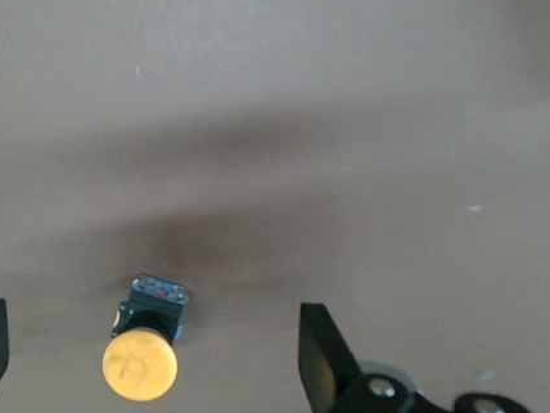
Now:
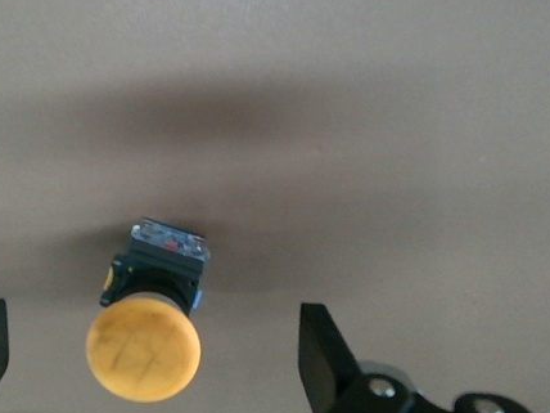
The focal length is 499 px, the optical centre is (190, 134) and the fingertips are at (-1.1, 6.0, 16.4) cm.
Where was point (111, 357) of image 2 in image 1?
[118, 370]
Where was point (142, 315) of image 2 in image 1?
[138, 341]
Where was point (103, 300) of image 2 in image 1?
[113, 333]
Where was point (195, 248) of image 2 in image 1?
[178, 295]
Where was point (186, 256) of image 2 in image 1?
[171, 302]
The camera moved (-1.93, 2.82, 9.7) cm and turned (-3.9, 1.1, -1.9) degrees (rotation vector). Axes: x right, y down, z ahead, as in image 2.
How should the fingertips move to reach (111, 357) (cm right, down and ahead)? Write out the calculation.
Match in image 1: (118, 370)
Lens distortion: small
Without the rotation = (118, 370) rotated by (3.9, -1.1, 1.9) degrees = (103, 328)
Parallax in y = 328 − 357 = -29 px
Pixels from centre = 328 − 134 = 194 px
Depth = (focal length × move down − pixels from centre × move ahead) / parallax = (499 × 2.82 − 194 × 9.7) / (-29) = (1407.18 − 1881.8) / (-29) = -474.62 / (-29) = 16.4 cm
Right of the camera = (x − centre x) × depth / focal length = (111 − 190) × 16.4 / 499 = -2.6 cm
Down from the camera = (y − centre y) × depth / focal length = (357 − 134) × 16.4 / 499 = 7.3 cm
From the fingertips = (right, down, depth) − fingertips = (-2.6, 7.3, 16.4) − (-1.1, 6.0, 16.4) = (-1.5, 1.3, 0.0) cm
Between the fingers? maybe
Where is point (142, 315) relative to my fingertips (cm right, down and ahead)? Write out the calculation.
Match in image 1: (138, 341)
Lens distortion: small, but the point shifts too little to triangulate reliably
Depth ≈ 16.4 cm
Right of the camera = (x − centre x) × depth / focal length = (142 − 190) × 16.4 / 499 = -1.6 cm
Down from the camera = (y − centre y) × depth / focal length = (315 − 134) × 16.4 / 499 = 5.9 cm
From the fingertips = (right, down, depth) − fingertips = (-1.6, 5.9, 16.4) − (-1.1, 6.0, 16.4) = (-0.5, -0.1, 0.0) cm
Between the fingers? yes
